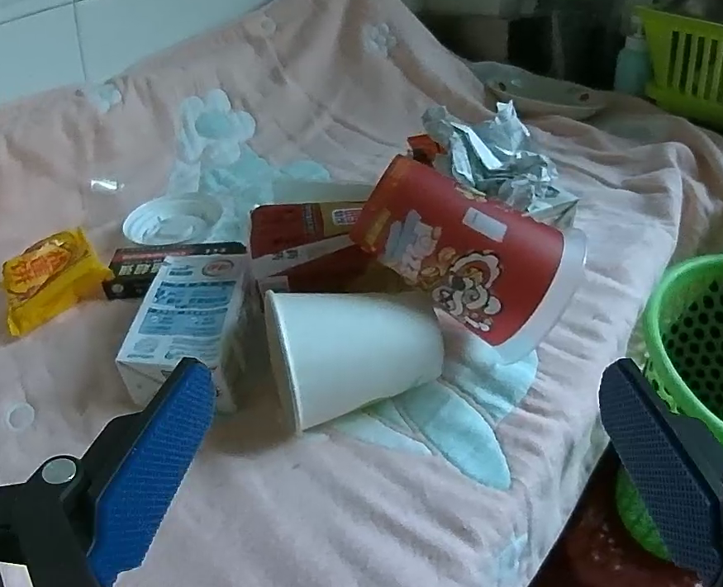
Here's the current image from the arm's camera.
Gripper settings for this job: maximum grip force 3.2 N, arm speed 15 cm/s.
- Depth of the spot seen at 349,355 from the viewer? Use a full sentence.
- The range from the camera to the spot seen at 349,355 is 249 mm.
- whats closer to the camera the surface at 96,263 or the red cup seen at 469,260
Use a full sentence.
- Comparing the surface at 96,263 and the red cup seen at 469,260, the smaller distance from the camera belongs to the red cup seen at 469,260.
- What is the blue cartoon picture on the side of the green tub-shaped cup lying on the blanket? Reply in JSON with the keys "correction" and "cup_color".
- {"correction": "The cup with a cartoon picture is not green, and the picture is not blue; the cup is red and the cartoon is mostly white and brown.", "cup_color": "red"}
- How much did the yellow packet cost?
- I can't tell what the yellow packet cost from a photo.
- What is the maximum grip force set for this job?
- 3.2 N
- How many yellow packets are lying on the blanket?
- There is one yellow packet on the blanket.
